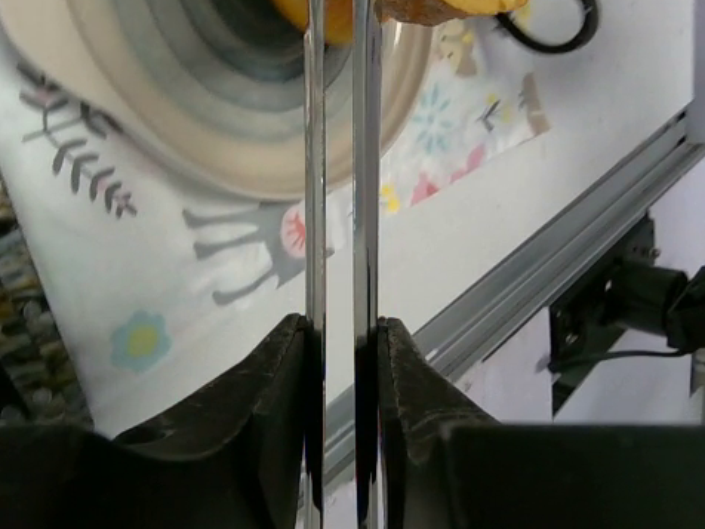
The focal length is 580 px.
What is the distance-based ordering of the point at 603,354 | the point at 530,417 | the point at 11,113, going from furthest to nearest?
the point at 603,354 → the point at 530,417 → the point at 11,113

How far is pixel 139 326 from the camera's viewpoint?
0.792ft

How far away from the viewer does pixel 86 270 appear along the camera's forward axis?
22.2 centimetres

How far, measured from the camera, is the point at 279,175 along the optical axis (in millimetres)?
265

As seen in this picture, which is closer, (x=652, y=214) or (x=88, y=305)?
(x=88, y=305)

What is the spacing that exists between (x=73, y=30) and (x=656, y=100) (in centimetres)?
55.0

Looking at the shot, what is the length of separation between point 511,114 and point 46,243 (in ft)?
0.990

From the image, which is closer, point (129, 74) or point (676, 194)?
point (129, 74)

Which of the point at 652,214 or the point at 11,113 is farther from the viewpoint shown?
the point at 652,214

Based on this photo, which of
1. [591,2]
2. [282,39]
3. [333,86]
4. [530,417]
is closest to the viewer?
[282,39]

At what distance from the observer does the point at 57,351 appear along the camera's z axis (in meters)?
0.215

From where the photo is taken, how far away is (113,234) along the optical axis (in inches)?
8.87

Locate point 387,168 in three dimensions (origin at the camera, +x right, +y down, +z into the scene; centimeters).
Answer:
(1.9, -5.3, 32.3)

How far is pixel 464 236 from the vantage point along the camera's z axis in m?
0.385

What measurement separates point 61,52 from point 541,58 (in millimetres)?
329

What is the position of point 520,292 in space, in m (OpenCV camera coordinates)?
(0.131, 0.022, 0.449)

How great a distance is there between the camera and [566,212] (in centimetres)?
48.0

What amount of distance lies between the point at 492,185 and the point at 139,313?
251 mm

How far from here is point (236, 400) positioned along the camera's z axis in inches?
3.55

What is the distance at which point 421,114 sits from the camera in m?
0.336

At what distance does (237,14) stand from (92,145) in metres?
0.080

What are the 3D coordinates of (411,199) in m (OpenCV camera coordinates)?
(0.035, -0.038, 0.342)

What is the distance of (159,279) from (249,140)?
0.070m
